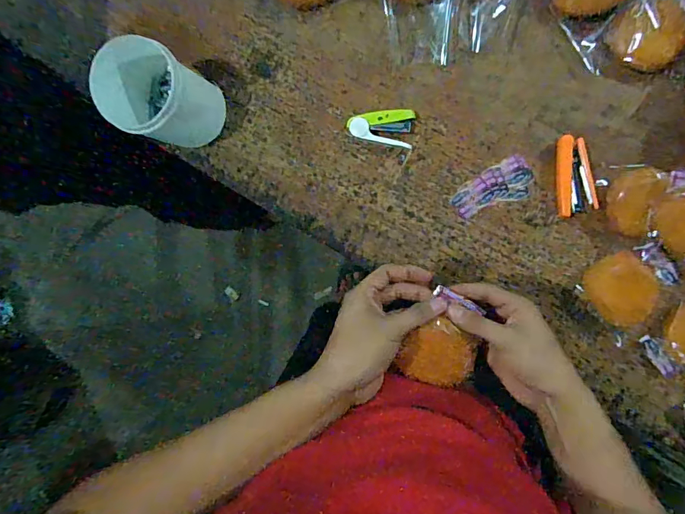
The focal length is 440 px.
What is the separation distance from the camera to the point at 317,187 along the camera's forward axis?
0.609 m

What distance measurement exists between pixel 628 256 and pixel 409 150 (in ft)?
0.995

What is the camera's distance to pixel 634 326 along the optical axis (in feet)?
1.685

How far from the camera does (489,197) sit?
0.559 m

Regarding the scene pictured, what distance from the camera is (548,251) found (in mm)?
543

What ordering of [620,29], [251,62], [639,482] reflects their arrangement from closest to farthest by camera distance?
1. [639,482]
2. [620,29]
3. [251,62]

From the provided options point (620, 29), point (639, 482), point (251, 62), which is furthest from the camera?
point (251, 62)

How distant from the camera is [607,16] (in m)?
0.504

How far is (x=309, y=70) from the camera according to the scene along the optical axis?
0.609m

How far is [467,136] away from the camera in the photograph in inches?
22.23

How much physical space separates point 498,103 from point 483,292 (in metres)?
0.271

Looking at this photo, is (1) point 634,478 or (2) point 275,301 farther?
(2) point 275,301

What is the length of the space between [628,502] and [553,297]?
252 mm

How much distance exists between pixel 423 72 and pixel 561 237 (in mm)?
281

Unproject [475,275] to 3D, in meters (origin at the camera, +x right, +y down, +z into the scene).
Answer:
(0.174, 0.024, 0.561)

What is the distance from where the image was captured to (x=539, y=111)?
54.7 cm

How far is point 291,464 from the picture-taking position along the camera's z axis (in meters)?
0.367

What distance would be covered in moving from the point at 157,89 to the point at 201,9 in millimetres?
165

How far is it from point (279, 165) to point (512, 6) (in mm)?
364

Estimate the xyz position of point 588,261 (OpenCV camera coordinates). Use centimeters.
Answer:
(31.1, 0.6, 52.9)

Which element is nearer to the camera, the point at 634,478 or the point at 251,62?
the point at 634,478

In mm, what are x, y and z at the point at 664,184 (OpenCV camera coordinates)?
(373, -84, 480)
